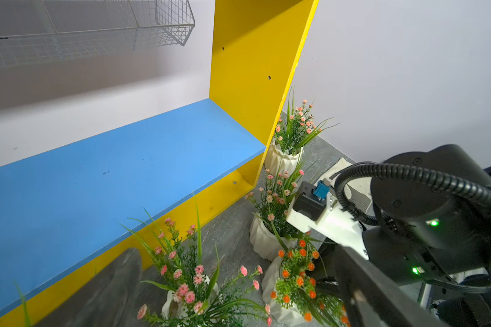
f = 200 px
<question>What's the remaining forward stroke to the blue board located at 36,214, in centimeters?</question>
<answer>About 13.3 cm along the axis.</answer>
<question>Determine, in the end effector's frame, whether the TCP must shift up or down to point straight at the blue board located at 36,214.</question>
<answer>Move the gripper down.</answer>
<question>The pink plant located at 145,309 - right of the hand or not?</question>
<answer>no</answer>
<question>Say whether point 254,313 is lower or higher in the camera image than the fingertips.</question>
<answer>Point 254,313 is lower in the camera image.</answer>
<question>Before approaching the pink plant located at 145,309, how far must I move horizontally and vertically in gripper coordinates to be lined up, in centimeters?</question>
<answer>Shift 8.9 cm left and 13.8 cm down.</answer>
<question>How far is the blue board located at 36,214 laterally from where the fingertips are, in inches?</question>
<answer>Best guess: 10.2 in left.</answer>
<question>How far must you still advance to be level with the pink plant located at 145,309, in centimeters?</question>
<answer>Estimated 4.7 cm.</answer>
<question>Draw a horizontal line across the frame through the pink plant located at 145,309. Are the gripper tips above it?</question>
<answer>Yes.</answer>
